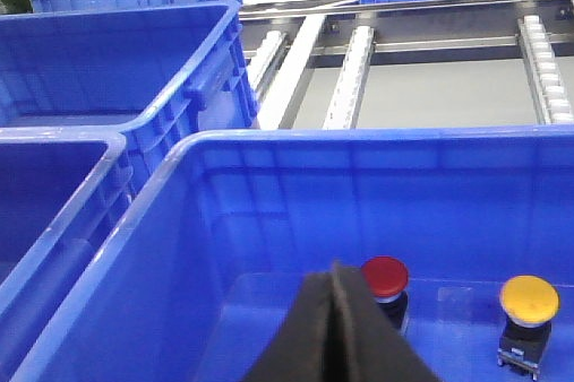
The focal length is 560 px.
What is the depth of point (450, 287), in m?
0.504
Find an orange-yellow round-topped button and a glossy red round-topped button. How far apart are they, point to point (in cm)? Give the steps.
Orange-yellow round-topped button: at (530, 300), depth: about 39.0 cm
Glossy red round-topped button: at (384, 271), depth: about 43.1 cm
Offset in the image plane: about 9.7 cm
Depth offset = 43.1 - 39.0 = 4.1 cm
Distance = sqrt(offset in the image plane^2 + depth offset^2) = sqrt(9.7^2 + 4.1^2) = 10.5 cm
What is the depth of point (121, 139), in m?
0.476
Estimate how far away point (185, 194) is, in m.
0.452
